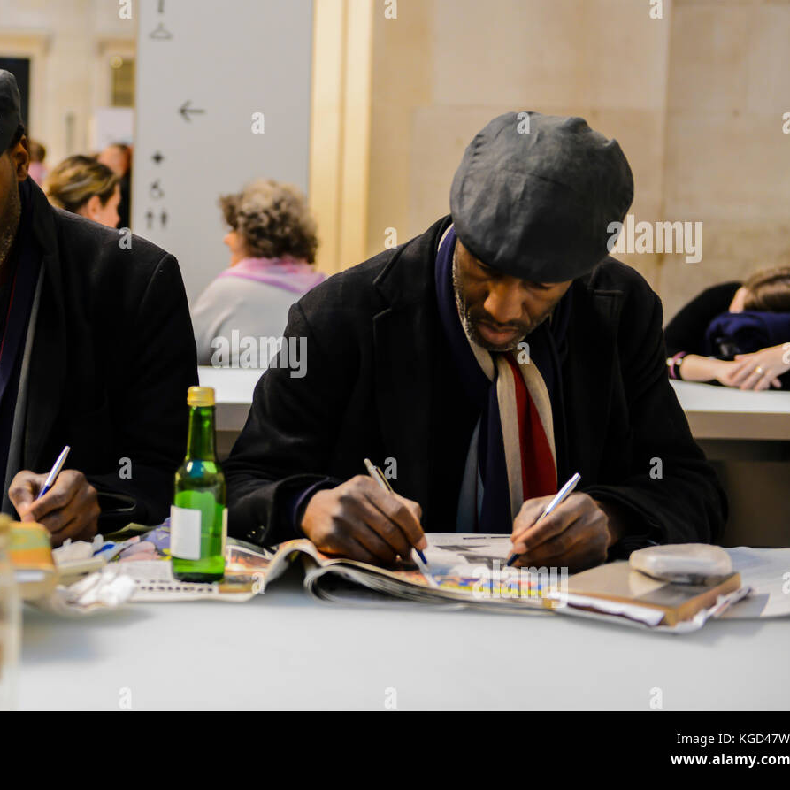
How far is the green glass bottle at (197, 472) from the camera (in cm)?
143.2
